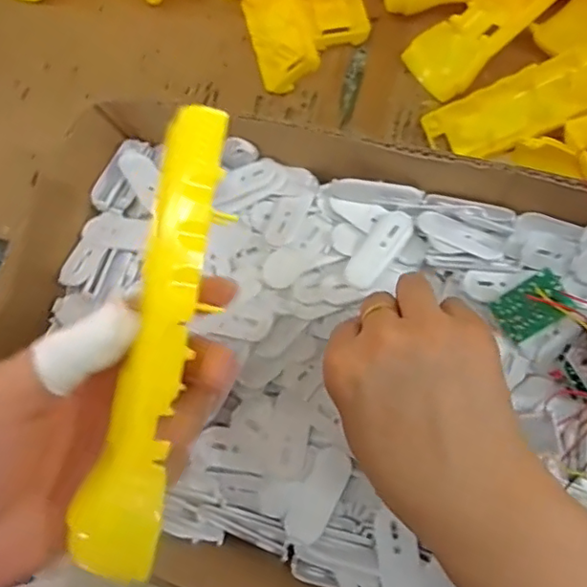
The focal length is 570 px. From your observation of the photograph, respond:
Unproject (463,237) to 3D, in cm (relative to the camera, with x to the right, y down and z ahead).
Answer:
(9.3, -3.1, 30.2)

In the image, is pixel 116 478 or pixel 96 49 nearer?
pixel 116 478

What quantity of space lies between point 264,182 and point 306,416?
134mm

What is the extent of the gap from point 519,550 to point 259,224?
8.12 inches

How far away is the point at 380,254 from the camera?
31.2 cm

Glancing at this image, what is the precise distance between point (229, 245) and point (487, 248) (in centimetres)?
14.4

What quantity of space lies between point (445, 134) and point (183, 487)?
266 mm

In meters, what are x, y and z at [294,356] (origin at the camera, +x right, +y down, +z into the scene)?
(0.001, 0.035, 0.320)

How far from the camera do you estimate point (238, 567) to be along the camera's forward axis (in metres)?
0.295

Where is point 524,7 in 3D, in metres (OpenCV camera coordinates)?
(0.145, -0.180, 0.335)

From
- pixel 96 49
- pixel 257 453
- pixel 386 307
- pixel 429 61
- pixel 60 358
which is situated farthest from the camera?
pixel 96 49

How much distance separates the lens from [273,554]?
311mm

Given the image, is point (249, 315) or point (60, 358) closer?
point (60, 358)

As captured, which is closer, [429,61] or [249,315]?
[249,315]

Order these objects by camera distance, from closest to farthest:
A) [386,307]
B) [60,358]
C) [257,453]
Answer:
1. [60,358]
2. [386,307]
3. [257,453]

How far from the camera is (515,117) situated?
34.4cm

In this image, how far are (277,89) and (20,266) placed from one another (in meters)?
0.196

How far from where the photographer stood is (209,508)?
0.308 metres

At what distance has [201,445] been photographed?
12.40 inches

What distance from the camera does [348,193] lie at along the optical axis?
1.041ft

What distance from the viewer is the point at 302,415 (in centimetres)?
31.3

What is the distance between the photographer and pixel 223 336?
0.316m

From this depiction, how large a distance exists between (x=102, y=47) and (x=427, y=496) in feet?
1.231
